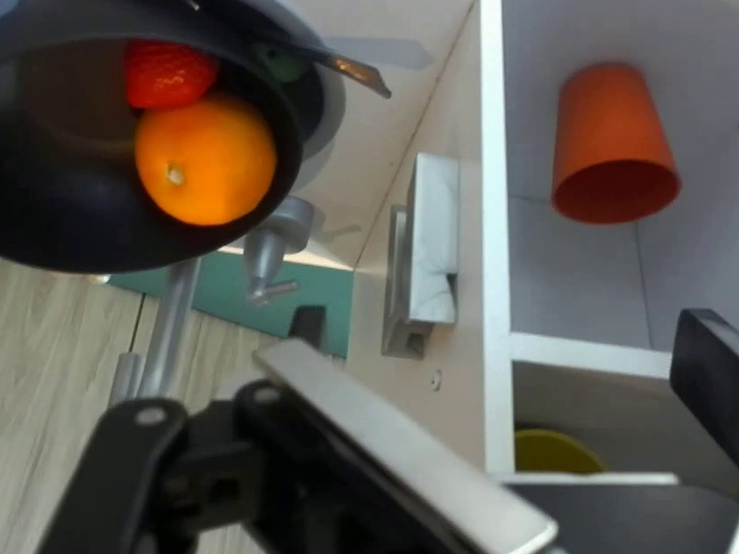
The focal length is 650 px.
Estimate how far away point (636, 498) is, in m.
0.090
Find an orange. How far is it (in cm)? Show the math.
Position in the image: (206, 143)
Opposite edges: (141, 179), (274, 142)
Span in pixels = sqrt((274 - 141)**2 + (179 - 142)**2) = 138 px
True span ~ 7.4 cm
Depth = focal length * true span / span in pixels = 650 * 7.4 / 138 = 34.9 cm
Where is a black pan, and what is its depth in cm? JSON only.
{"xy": [28, 170], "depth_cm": 34.2}
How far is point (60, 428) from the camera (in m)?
1.397
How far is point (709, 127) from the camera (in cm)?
47.1
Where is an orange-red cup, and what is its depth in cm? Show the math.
Position in the image: (617, 183)
Opposite edges: (578, 72), (626, 222)
Span in pixels = sqrt((626 - 578)**2 + (222 - 72)**2) = 157 px
True span ~ 10.4 cm
Depth = focal length * true span / span in pixels = 650 * 10.4 / 157 = 43.1 cm
